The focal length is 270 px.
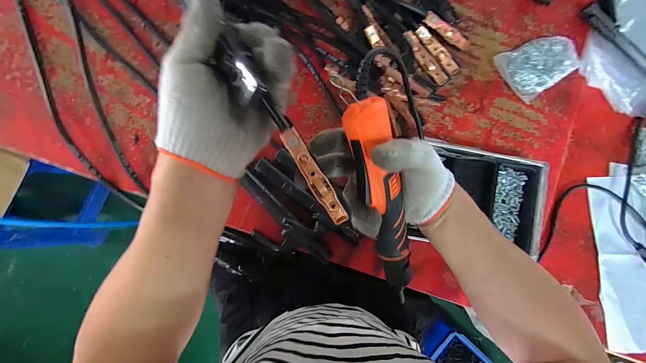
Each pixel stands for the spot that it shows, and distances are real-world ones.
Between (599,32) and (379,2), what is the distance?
397 mm

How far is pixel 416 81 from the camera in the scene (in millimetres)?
399

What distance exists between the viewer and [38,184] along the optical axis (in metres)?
1.033

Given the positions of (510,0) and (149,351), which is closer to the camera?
(149,351)

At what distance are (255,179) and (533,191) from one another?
439mm

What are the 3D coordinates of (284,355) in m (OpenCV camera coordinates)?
(-0.042, 0.194, 0.305)

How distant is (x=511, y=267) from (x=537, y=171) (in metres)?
0.219

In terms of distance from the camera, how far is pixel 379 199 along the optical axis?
0.897 feet

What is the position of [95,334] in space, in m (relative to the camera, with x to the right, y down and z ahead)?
(-0.211, 0.142, 0.254)

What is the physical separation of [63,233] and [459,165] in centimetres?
117.1

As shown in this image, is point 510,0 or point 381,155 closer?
point 381,155

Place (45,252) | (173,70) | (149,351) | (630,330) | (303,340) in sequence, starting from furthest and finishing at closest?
(45,252) > (630,330) > (303,340) > (149,351) > (173,70)

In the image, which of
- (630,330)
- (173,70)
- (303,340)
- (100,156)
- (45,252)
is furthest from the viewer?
(45,252)

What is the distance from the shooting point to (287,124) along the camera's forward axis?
23.4cm

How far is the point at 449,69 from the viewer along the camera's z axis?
44.9 centimetres

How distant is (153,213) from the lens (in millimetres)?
234

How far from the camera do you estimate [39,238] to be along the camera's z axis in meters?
0.830

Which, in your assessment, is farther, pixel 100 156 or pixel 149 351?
pixel 100 156

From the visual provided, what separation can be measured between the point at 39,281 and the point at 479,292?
162.6 cm

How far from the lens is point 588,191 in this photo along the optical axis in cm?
48.7

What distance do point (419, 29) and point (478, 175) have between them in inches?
9.82

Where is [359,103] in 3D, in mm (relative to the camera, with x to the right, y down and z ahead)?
(32, -69, 244)

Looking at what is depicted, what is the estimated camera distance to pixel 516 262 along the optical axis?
30.3 cm
